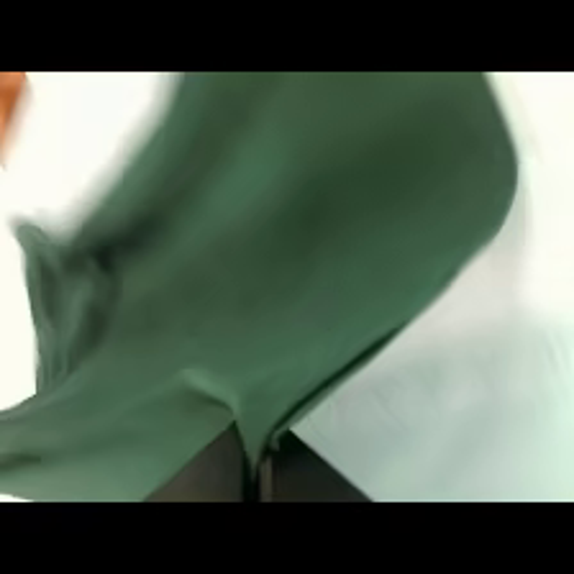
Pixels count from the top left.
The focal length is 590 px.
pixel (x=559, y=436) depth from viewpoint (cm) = 29.2
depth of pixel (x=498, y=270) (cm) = 29.9
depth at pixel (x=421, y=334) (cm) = 34.0
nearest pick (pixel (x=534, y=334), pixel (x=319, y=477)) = pixel (x=319, y=477)
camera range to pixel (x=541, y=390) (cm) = 29.5
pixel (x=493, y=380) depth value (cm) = 31.4
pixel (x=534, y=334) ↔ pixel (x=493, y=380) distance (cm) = 3.5
